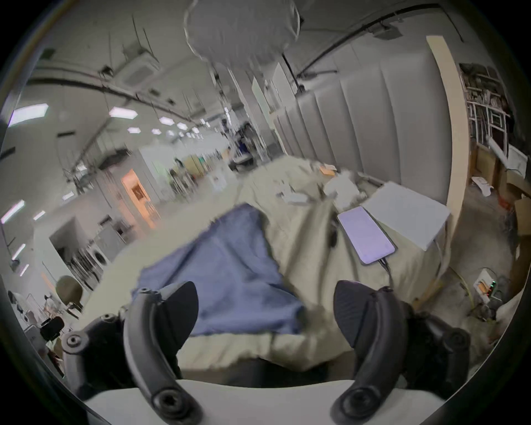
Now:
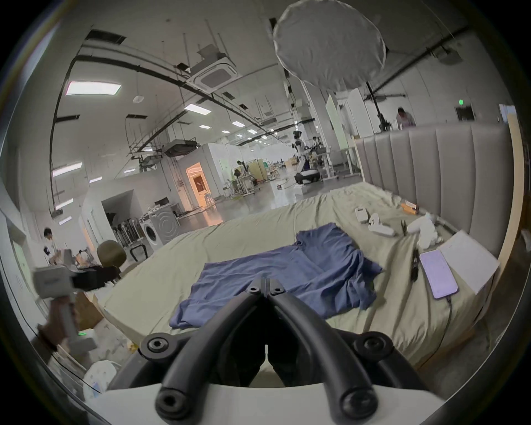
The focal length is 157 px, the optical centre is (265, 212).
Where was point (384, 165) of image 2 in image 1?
[298, 134]
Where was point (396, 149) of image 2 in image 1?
[305, 112]
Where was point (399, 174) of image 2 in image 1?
[313, 139]
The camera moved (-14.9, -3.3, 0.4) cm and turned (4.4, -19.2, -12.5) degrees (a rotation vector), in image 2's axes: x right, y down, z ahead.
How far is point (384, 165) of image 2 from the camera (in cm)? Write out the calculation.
In image 1: (298, 134)
Lens distortion: too large to triangulate
Estimated depth ≈ 69.9 cm
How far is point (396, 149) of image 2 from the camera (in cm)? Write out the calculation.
In image 1: (305, 112)
Lens distortion: too large to triangulate
Estimated depth ≈ 53.2 cm
